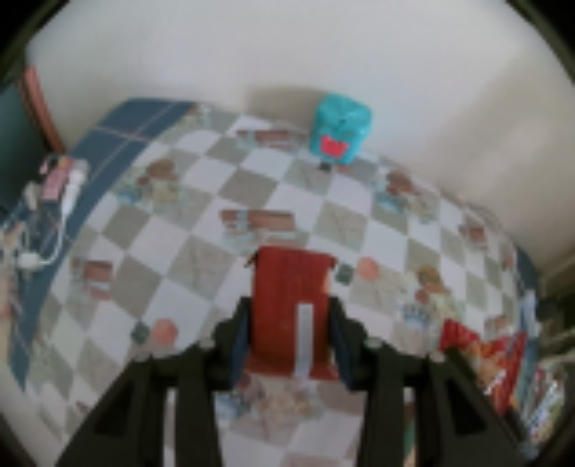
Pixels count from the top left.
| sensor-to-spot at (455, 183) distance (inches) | 12.9 |
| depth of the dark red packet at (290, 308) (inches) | 4.2 |
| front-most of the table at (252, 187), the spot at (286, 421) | spot at (286, 421) |
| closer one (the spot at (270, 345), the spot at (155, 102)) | spot at (270, 345) |
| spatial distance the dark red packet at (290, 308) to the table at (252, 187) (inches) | 8.7 |
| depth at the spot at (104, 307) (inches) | 7.6 |
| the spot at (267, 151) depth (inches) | 12.9 |
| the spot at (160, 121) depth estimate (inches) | 13.5 |
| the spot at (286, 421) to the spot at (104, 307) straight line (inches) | 9.7 |
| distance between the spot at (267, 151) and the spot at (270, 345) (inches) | 12.0 |
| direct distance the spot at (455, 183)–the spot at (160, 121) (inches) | 23.9 |
